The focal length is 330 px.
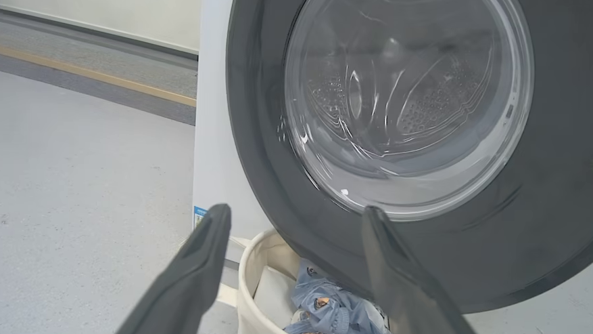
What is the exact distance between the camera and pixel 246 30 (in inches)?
18.22

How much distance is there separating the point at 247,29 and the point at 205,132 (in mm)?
203

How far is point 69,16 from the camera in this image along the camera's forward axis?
1616 millimetres

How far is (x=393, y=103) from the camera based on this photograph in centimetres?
50.3

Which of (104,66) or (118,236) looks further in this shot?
(104,66)

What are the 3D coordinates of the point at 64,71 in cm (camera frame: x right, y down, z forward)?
(-96.9, -39.8, 139.3)

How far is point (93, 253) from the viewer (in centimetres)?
72.6

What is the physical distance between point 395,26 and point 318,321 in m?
0.42

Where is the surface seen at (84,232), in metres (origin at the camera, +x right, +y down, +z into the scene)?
(-0.499, 0.154, 0.779)

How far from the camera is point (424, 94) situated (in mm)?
483

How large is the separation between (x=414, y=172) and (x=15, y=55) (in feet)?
5.67

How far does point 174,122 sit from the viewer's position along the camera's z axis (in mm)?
1354

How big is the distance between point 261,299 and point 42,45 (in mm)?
1625

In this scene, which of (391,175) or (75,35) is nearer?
(391,175)

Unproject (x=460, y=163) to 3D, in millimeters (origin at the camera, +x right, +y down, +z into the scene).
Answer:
(250, -5, 495)

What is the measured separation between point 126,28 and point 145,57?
0.575 ft

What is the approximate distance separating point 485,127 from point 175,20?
4.716 ft

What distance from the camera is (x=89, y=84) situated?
1398 millimetres

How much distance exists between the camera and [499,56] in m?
0.42

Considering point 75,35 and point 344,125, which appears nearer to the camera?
point 344,125

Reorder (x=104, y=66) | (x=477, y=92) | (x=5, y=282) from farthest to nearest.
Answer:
(x=104, y=66)
(x=5, y=282)
(x=477, y=92)

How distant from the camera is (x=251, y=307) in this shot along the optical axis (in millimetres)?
416

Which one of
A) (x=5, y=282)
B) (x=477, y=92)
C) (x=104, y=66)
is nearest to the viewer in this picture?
(x=477, y=92)
